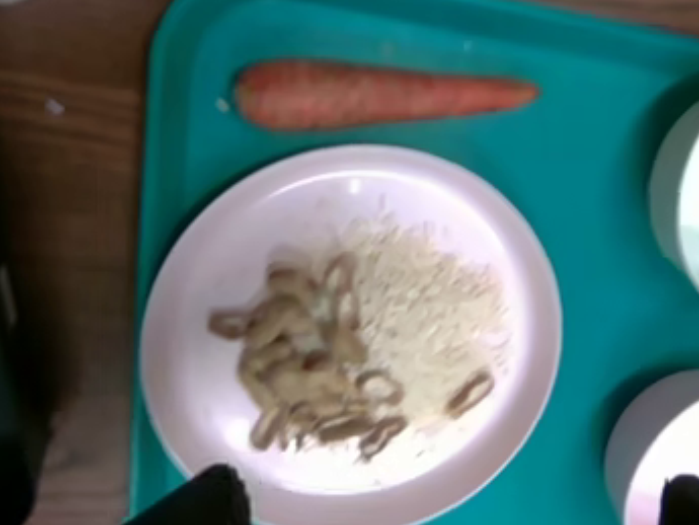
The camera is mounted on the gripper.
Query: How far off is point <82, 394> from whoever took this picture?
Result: Roughly 12.2 inches.
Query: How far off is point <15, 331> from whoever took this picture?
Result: Roughly 11.2 inches.
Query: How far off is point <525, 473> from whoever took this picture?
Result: Roughly 13.6 inches.
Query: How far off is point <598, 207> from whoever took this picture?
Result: Roughly 12.3 inches.
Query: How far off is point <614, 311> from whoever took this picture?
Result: Roughly 12.9 inches.
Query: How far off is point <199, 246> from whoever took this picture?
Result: Roughly 11.1 inches.
